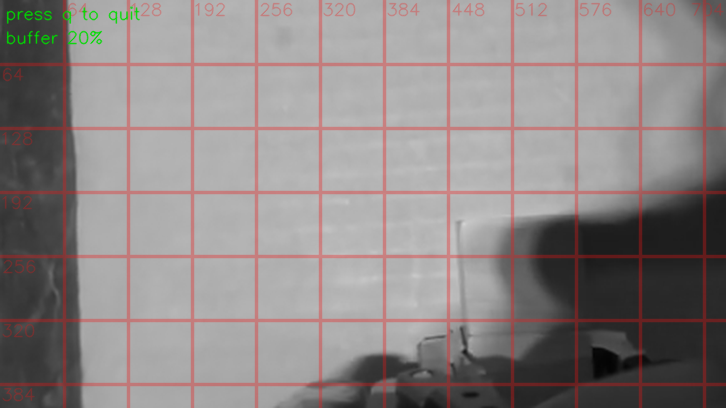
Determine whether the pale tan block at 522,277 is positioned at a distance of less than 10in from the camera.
yes
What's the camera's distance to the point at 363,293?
around 8.8in
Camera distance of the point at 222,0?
around 9.2in
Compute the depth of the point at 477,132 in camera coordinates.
around 8.8in
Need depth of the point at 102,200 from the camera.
around 9.2in
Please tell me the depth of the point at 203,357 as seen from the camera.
around 9.0in
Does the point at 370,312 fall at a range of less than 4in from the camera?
no
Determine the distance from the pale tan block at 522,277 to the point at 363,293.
around 2.0in
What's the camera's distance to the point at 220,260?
around 9.0in
